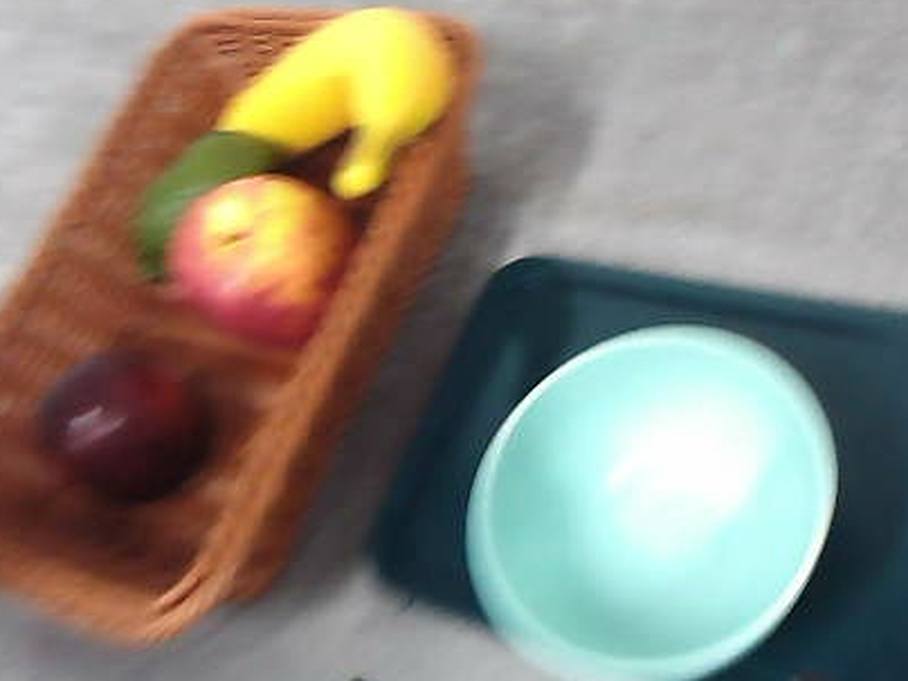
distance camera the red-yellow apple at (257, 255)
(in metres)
0.418 metres
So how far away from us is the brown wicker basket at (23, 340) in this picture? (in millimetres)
478 millimetres
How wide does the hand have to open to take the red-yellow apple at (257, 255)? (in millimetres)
70 millimetres
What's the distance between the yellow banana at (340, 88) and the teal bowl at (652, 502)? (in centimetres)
22.7 centimetres
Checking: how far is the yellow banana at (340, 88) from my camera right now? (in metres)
0.441 metres
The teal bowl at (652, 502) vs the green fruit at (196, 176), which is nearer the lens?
the teal bowl
